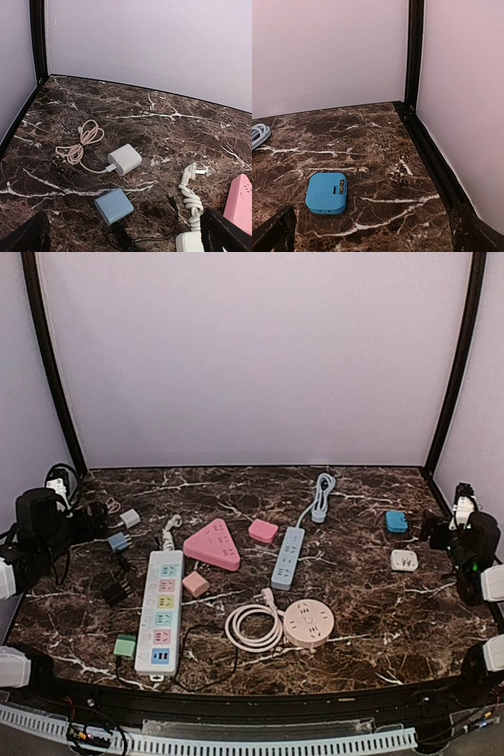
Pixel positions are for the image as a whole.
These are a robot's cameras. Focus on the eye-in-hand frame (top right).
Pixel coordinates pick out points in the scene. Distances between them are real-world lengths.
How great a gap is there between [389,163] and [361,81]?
0.834ft

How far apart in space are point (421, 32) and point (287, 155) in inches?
16.24

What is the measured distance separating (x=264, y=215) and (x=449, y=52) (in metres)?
0.42

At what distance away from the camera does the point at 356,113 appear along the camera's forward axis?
17.32 inches

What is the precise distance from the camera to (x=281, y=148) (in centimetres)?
33.3

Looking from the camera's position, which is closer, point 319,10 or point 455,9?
point 455,9

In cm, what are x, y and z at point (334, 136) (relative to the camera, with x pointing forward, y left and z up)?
(36.6, 9.0, -2.1)

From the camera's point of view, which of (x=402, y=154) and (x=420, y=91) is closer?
(x=402, y=154)

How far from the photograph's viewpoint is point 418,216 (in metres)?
0.22

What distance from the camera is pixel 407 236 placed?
198mm

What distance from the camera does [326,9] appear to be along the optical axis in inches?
13.54

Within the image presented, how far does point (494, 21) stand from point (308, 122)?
41.8cm

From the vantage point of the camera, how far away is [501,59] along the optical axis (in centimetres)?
18.7

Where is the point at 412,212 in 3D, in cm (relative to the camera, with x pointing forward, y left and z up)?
(22.8, -4.8, -12.0)

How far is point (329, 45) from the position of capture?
1.301 ft

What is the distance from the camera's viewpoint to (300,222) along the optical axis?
8.23 inches

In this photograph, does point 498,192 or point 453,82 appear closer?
point 498,192
